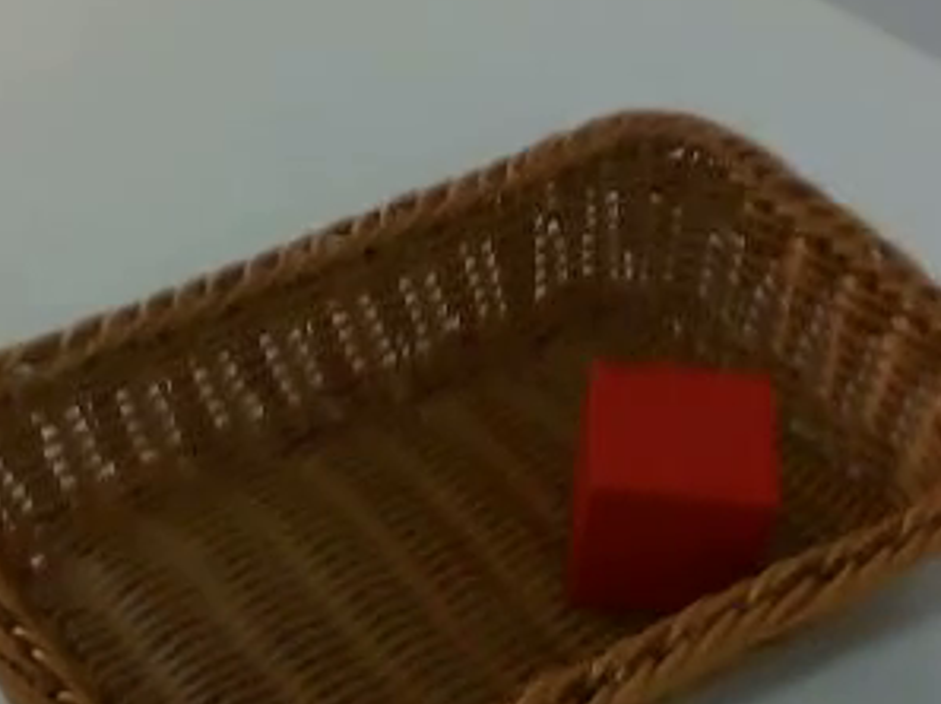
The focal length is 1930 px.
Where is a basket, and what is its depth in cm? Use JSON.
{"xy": [236, 524], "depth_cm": 56.8}
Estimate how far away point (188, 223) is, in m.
0.689
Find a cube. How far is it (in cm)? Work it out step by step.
Location: (679, 464)
Endpoints: (575, 482), (780, 499)
Span in pixels = √((780 - 575)² + (499 - 482)²) = 206 px
Physical span ≈ 5.2 cm
Distance from the camera = focal length · physical span / span in pixels = 1930 · 5.2 / 206 = 48.7 cm
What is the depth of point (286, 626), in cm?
54.3
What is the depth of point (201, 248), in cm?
67.9
